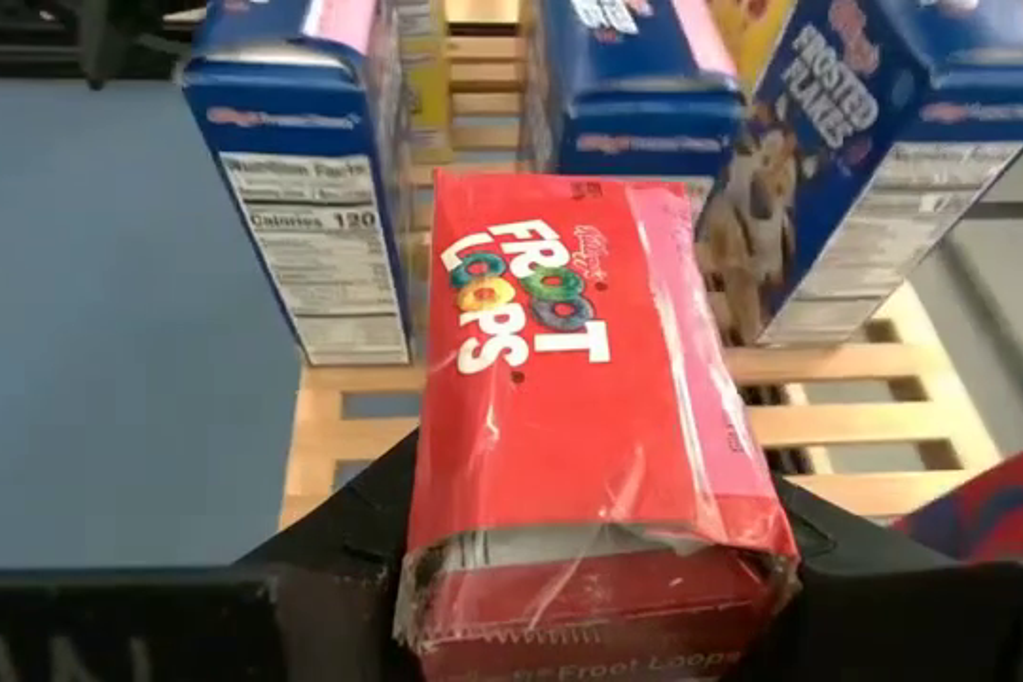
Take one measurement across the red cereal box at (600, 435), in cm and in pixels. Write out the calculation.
Real span ≈ 3.8 cm
Edges: (422, 423), (754, 446)
Apparent span = √((754 - 422)² + (446 - 423)²) = 333 px
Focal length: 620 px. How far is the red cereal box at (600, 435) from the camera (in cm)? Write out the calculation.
Depth = focal length × real span / apparent span = 620 × 3.8 / 333 = 7.1 cm
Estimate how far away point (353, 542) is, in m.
0.06
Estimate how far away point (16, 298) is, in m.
0.45
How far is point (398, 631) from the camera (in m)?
0.06
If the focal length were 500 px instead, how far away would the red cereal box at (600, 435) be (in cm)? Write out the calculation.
Depth = focal length × real span / apparent span = 500 × 3.8 / 333 = 5.7 cm
